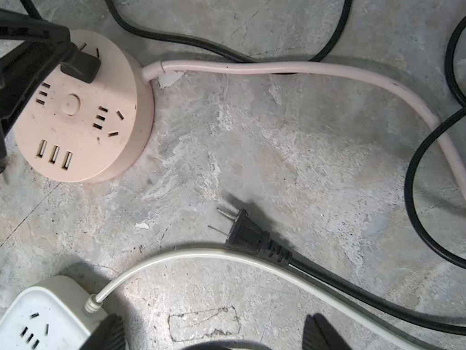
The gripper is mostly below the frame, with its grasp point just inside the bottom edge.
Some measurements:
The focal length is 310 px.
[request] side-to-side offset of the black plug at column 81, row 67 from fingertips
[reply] left 9 cm
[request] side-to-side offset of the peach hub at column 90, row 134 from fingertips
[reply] left 9 cm
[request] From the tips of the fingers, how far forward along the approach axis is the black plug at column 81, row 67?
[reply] 16 cm
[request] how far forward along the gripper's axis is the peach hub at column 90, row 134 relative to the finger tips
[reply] 15 cm
